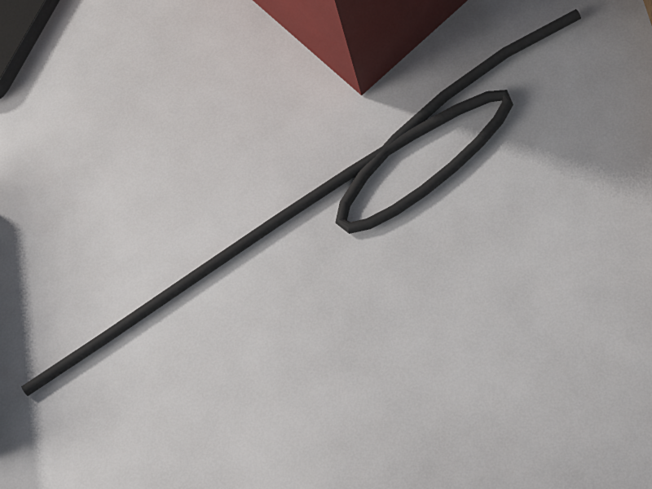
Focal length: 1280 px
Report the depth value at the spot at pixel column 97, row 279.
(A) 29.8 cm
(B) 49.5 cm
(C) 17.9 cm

(B)

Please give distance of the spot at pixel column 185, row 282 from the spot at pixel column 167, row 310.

1.3 cm.

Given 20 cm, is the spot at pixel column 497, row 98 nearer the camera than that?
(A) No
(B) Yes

(A)

